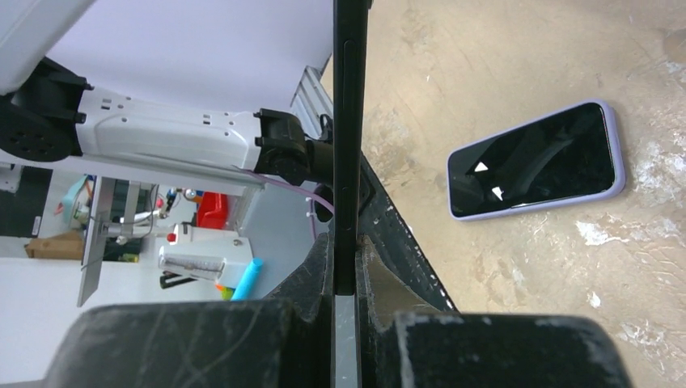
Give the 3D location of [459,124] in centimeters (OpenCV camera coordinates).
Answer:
(11.8, -8.0, 37.5)

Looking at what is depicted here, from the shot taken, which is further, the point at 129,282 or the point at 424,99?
the point at 129,282

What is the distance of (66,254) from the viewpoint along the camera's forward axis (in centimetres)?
255.4

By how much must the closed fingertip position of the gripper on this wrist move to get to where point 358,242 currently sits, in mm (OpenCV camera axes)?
(5, -11, -22)

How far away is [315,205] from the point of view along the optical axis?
24.13 inches

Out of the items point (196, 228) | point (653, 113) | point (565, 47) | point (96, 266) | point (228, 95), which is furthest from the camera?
point (96, 266)

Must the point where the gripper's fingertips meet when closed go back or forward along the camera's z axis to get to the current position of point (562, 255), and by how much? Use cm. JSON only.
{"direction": "forward", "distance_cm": 12.1}

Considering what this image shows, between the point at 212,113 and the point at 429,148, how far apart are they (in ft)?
0.894

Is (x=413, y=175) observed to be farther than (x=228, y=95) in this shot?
No

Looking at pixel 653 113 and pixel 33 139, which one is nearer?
pixel 653 113

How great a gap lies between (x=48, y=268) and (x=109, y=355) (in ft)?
10.663

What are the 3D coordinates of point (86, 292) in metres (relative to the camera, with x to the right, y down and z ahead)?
(-0.811, 0.288, 1.072)

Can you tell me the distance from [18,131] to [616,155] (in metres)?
0.522

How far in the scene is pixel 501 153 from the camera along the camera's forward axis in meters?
0.314

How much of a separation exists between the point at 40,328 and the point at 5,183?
71.14 inches

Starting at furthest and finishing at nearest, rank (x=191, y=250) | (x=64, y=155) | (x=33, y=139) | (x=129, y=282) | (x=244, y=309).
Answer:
(x=129, y=282)
(x=191, y=250)
(x=64, y=155)
(x=33, y=139)
(x=244, y=309)

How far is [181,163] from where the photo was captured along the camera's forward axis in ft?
2.566

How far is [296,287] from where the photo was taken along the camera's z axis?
89 mm

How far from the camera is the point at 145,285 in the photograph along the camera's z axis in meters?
2.657

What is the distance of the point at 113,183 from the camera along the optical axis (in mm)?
1089

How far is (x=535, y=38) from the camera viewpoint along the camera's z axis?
0.313 m

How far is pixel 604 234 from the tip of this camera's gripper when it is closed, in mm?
209

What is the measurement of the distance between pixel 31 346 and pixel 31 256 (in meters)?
0.724

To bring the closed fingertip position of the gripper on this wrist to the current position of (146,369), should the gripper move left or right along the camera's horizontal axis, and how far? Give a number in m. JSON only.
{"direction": "left", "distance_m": 0.016}

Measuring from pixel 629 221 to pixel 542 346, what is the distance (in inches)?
10.52

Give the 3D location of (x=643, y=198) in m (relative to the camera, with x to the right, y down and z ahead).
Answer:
(0.196, 0.000, 0.231)

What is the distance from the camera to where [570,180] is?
10.28 inches
